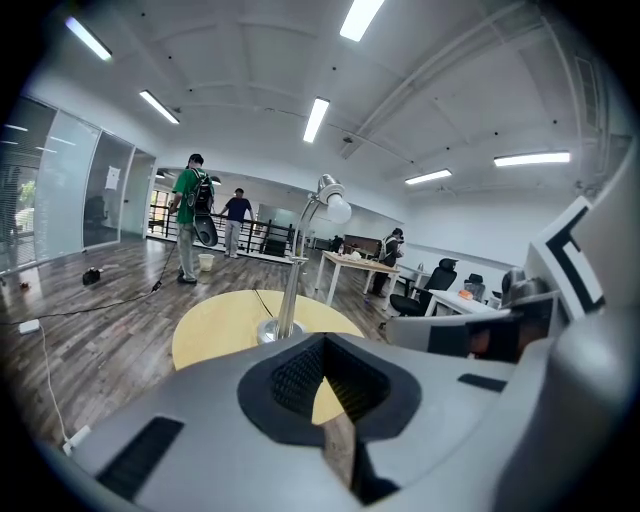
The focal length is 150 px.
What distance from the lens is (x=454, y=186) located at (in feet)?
10.070

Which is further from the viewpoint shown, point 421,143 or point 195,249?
point 195,249

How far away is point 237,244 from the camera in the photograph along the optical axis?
3.538m

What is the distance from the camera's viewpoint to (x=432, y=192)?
12.677 feet

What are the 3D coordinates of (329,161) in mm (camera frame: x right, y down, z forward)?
(185, -2754, 3869)

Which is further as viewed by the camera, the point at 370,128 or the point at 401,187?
the point at 401,187

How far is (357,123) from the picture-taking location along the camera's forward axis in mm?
2599

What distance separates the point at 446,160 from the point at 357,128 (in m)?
2.145

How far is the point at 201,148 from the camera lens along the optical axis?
2.982 metres

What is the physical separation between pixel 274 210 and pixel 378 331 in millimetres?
5669

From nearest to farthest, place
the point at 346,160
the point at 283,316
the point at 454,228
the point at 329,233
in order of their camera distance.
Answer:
the point at 283,316 < the point at 454,228 < the point at 346,160 < the point at 329,233

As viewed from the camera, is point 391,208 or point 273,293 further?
point 391,208

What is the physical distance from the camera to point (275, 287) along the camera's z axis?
8.099 ft

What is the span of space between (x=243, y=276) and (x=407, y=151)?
4.440 meters

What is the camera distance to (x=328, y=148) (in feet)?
12.301

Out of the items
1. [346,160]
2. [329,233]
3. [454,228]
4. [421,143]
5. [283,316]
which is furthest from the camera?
[329,233]

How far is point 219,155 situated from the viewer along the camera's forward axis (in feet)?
10.406

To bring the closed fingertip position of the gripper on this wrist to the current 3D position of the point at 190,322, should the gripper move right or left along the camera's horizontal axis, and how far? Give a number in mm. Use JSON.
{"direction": "left", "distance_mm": 413}

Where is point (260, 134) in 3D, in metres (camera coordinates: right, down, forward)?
(-1.681, -3.338, 3.232)

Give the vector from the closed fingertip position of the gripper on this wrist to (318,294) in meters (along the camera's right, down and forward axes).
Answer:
(-0.088, 0.597, 2.546)

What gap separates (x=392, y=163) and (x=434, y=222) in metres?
2.086

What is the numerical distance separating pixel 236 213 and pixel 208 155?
2.009m

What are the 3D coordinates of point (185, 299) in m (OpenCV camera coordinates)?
(-1.610, 0.485, 1.381)

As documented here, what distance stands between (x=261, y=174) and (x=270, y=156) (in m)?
0.555

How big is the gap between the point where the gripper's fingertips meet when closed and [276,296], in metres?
0.639

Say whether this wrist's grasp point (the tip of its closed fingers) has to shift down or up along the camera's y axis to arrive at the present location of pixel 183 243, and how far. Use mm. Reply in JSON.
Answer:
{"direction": "up", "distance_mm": 249}

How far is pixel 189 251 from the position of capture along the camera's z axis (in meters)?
1.677
